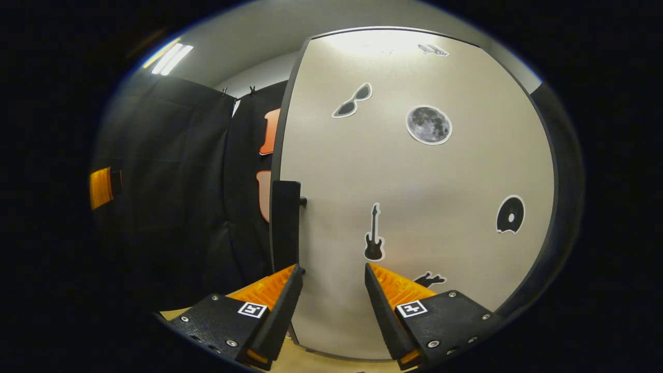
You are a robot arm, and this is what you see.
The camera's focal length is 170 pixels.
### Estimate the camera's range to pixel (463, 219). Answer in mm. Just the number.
117

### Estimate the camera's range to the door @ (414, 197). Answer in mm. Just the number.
137

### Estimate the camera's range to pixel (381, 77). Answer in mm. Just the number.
151

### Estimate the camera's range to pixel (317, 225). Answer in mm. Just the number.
173

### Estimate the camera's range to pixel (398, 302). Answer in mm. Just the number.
75

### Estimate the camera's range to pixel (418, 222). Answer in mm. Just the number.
135

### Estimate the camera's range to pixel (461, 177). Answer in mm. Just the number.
120

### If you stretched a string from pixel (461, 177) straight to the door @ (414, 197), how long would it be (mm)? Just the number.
52

